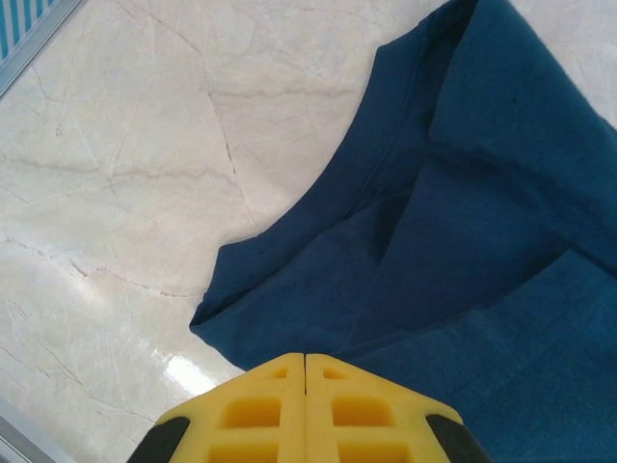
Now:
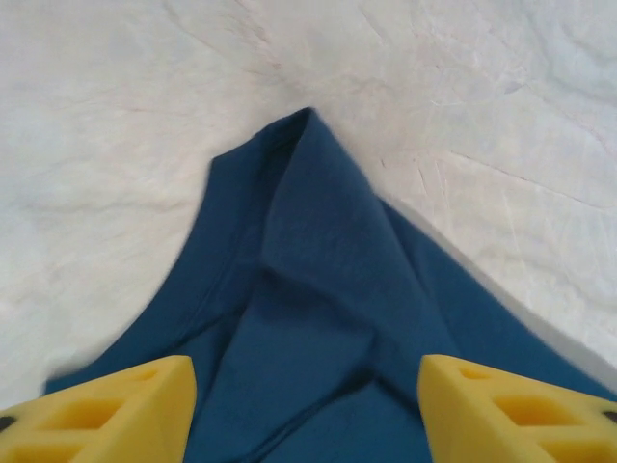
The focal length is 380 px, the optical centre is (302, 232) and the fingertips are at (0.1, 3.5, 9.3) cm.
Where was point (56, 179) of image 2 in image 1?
[236, 69]
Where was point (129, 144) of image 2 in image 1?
[301, 38]
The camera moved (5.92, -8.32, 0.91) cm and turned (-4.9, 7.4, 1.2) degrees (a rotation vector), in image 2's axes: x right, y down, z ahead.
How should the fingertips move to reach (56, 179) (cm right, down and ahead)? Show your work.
In image 1: (236, 69)
Lens distortion: small
Without the rotation = (236, 69) rotated by (4.9, -7.4, -1.2) degrees = (176, 25)
Disparity in y = 25 − 179 = -154 px
Pixels from centre = 25 − 232 = -207 px
Depth = (focal length × move down − pixels from centre × move ahead) ÷ disparity = (380 × (-8.32) − (-207) × 0.91) ÷ (-154) = (-3161.6 − (-188.37)) ÷ (-154) = -2973.23 ÷ (-154) = 19.3 cm
Right of the camera ≈ -12.7 cm
Down from the camera ≈ -2.7 cm
From the fingertips = (right, down, depth) − fingertips = (-12.7, -2.7, 19.3) − (0.1, 3.5, 9.3) = (-12.8, -6.2, 10.0) cm
Is that point where the fingertips would close? no
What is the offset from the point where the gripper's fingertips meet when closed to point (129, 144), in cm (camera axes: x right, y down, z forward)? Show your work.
In image 1: (301, 38)
Lens distortion: small
Without the rotation = (301, 38) rotated by (4.9, -7.4, -1.2) degrees = (246, -7)
Disparity in y = -7 − 144 = -151 px
Pixels from centre = -7 − 232 = -239 px
Depth = (focal length × move down − pixels from centre × move ahead) ÷ disparity = (380 × (-8.32) − (-239) × 0.91) ÷ (-151) = (-3161.6 − (-217.49)) ÷ (-151) = -2944.11 ÷ (-151) = 19.5 cm
Right of the camera = (x − centre x) × depth ÷ focal length = (129 − 302) × 19.5 ÷ 380 = -8.9 cm
Down from the camera = (y − centre y) × depth ÷ focal length = (144 − 232) × 19.5 ÷ 380 = -4.5 cm
From the fingertips = (right, down, depth) − fingertips = (-8.9, -4.5, 19.5) − (0.1, 3.5, 9.3) = (-9.0, -8.0, 10.2) cm
Is that point where the fingertips would close? no
